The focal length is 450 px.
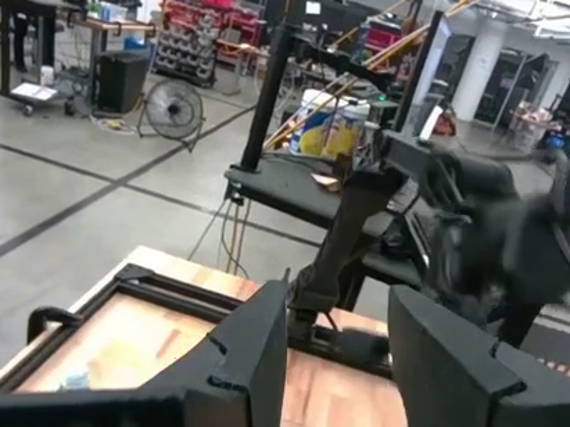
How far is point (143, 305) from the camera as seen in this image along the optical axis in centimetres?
86.9

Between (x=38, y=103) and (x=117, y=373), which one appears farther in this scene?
(x=38, y=103)

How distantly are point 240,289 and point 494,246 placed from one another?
69.7 centimetres

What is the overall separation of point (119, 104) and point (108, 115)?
0.569 ft

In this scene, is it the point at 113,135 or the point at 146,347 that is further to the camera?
the point at 113,135

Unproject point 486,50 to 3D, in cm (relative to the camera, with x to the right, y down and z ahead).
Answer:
(217.1, -175.8, 478.3)

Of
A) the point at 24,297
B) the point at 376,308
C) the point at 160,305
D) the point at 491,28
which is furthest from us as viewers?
the point at 491,28

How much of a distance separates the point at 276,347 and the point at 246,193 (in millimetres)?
1108

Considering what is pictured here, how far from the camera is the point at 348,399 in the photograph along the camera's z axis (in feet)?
2.527

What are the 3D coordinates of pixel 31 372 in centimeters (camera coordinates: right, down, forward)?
(-37.7, 23.6, 67.1)

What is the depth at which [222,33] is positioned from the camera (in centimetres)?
531.5

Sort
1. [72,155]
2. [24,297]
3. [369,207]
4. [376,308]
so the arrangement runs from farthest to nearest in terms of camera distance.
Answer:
[72,155] → [376,308] → [24,297] → [369,207]

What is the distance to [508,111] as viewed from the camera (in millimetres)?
4707

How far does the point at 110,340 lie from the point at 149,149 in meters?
3.299

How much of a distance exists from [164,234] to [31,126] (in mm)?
1839

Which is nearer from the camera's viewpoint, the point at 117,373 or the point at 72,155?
the point at 117,373

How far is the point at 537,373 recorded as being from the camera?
0.062 meters

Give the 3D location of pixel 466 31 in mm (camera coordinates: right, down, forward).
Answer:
(1975, -1980, 4826)

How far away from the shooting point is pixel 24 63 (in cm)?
420.2

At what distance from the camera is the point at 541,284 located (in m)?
0.318

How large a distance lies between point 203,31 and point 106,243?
3.489 metres

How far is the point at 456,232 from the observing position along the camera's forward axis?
1.259 feet

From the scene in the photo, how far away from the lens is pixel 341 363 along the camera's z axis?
2.789 feet
